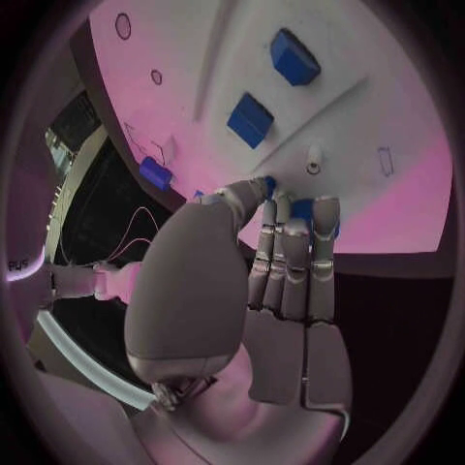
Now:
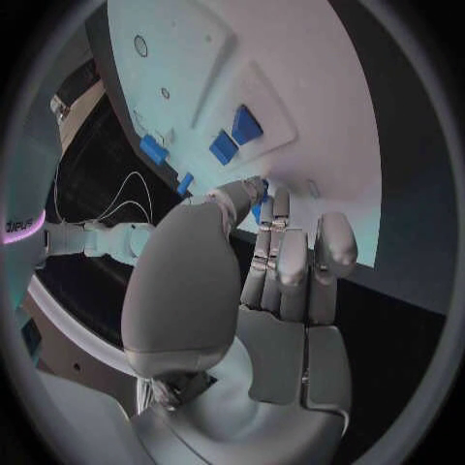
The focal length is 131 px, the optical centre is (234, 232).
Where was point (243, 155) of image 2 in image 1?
[281, 129]
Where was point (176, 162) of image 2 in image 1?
[182, 183]
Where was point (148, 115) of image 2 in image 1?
[142, 125]
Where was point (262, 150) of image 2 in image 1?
[315, 109]
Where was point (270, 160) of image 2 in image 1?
[322, 130]
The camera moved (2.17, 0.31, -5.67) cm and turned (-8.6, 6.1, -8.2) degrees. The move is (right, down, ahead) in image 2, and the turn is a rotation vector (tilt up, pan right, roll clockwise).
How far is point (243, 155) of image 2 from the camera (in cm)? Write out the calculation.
Same point in image 1: (281, 129)
Lens distortion: too large to triangulate
Depth by eye ≈ 12.3 cm
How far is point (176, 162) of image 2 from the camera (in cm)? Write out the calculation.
Same point in image 1: (182, 183)
Lens distortion: too large to triangulate
Depth by eye ≈ 26.3 cm
